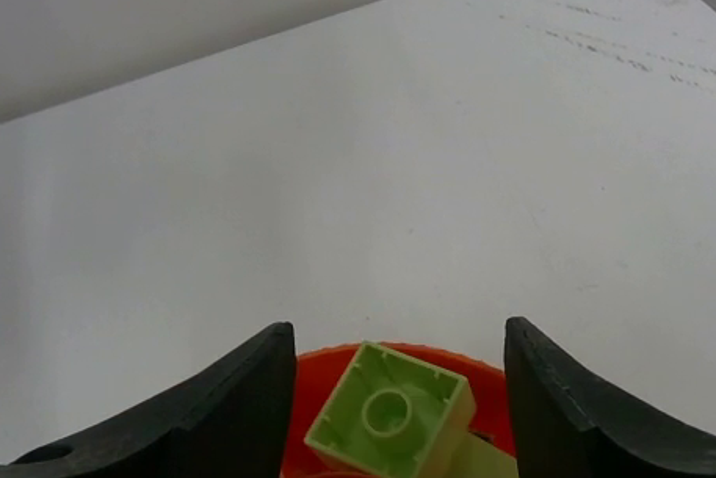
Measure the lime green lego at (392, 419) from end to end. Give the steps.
Physical size ≈ 3.6 cm
Edge pixels: (331, 396), (459, 444)
Size in the image = √((459 − 331)² + (444 − 396)²) = 137 px
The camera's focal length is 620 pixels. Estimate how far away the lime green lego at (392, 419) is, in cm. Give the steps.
Distance from the camera = focal length × physical size ÷ size in the image = 620 × 3.6 ÷ 137 = 16.3 cm
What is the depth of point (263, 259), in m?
0.319
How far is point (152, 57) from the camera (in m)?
0.432
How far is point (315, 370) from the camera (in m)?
0.181
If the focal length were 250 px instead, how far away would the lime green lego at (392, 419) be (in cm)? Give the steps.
Distance from the camera = focal length × physical size ÷ size in the image = 250 × 3.6 ÷ 137 = 6.6 cm
